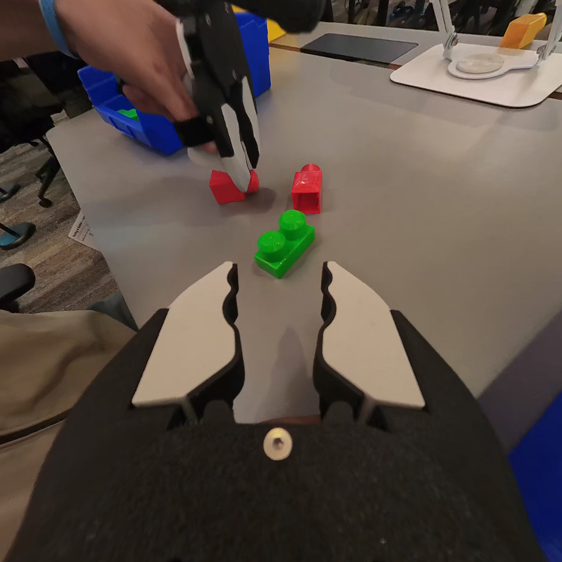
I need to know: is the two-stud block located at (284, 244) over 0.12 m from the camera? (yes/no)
yes

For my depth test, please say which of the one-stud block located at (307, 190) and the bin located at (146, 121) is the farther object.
the bin

